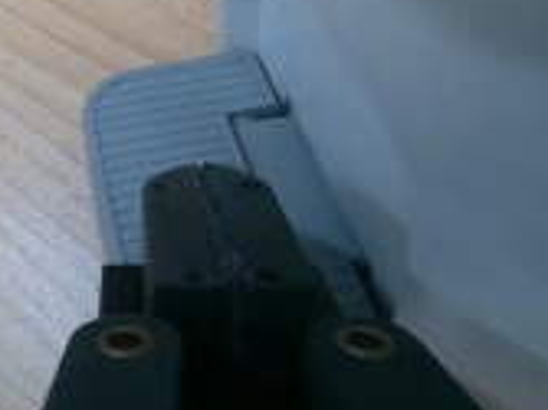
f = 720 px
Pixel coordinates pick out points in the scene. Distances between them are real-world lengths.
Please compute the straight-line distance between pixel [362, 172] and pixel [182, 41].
11.1 cm
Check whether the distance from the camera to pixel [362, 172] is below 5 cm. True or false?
False
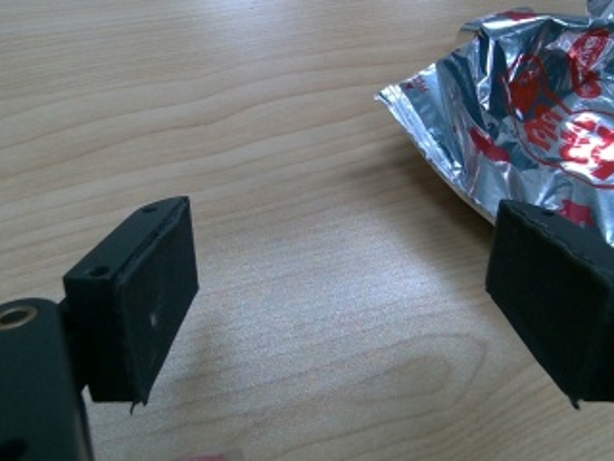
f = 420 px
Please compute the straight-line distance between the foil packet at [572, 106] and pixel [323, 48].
11.0 cm
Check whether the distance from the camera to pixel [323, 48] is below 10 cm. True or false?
False
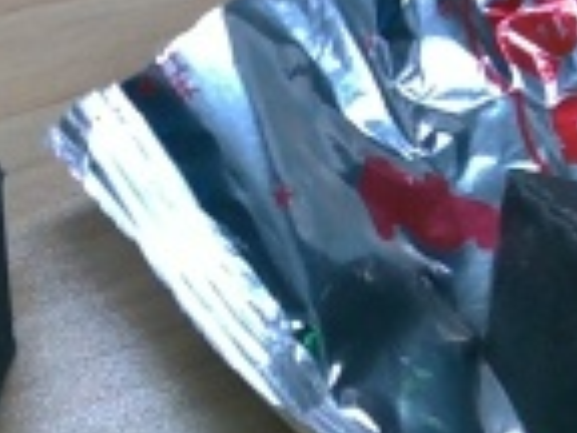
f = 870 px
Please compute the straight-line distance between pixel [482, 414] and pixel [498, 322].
1.0 cm
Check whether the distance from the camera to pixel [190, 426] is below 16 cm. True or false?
True
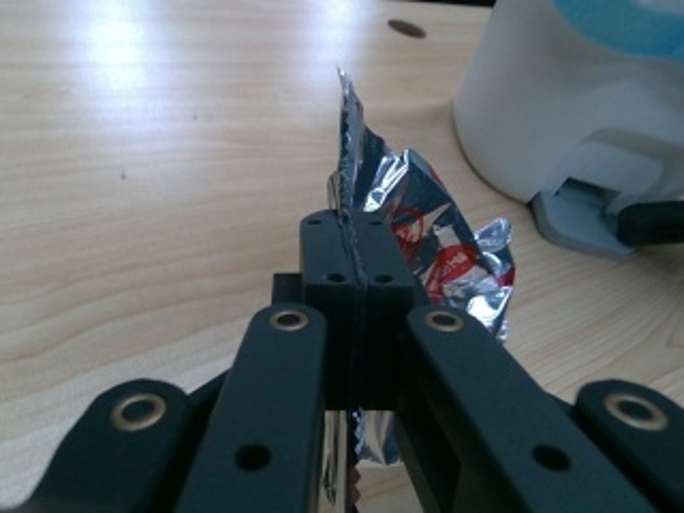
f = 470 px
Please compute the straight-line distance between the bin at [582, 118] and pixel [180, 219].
24.6 cm
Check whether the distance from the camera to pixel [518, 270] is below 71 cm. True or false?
True
